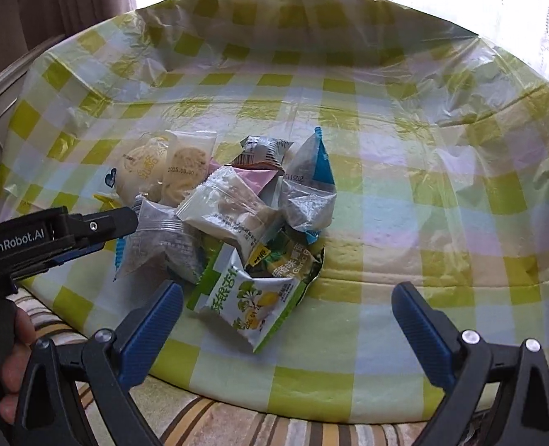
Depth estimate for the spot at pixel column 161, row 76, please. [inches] 17.0
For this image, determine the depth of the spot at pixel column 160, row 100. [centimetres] 38.0
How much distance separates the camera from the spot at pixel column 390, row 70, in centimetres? 38.6
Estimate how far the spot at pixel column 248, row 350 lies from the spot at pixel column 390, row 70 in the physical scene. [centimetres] 50.1
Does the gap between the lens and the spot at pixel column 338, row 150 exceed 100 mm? yep
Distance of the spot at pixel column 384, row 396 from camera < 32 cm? yep
